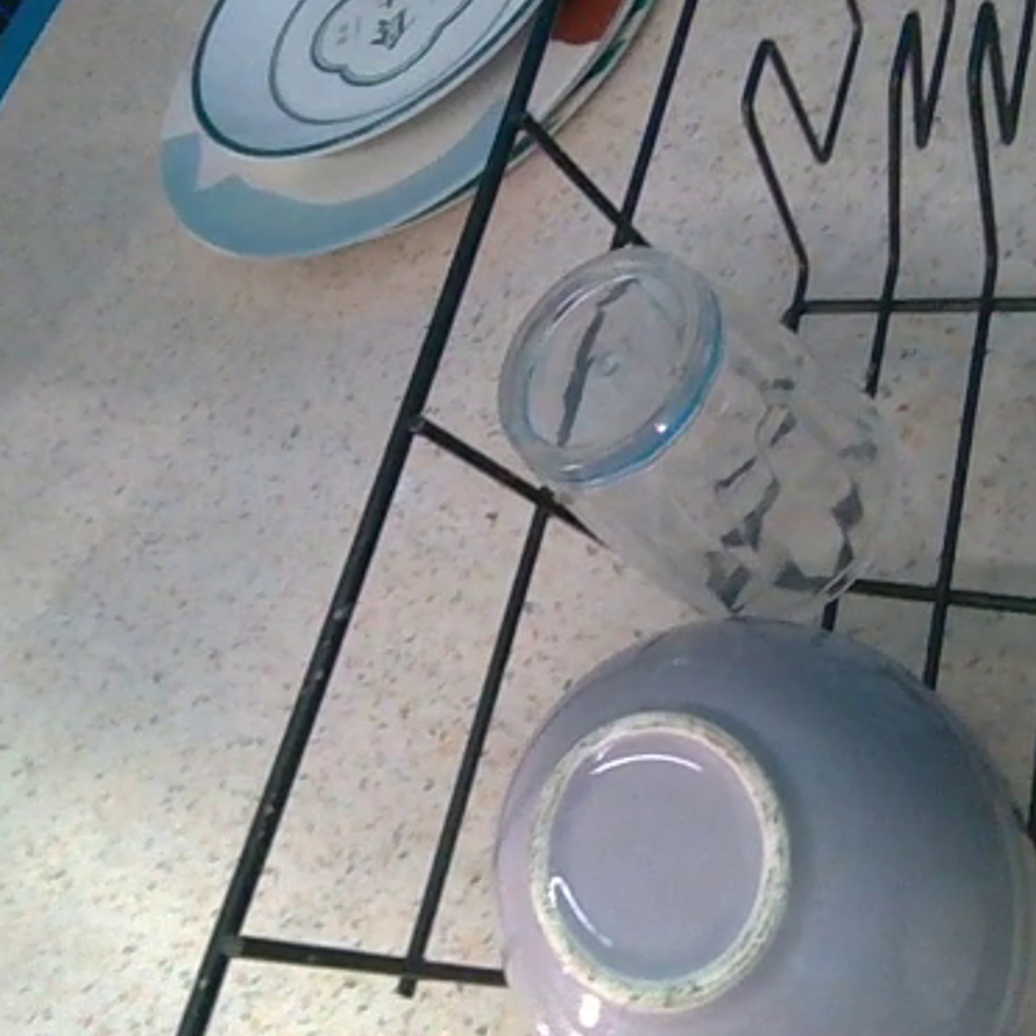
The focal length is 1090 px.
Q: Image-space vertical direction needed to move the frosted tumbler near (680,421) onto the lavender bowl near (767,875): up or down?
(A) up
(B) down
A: B
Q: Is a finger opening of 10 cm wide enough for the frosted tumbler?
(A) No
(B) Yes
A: B
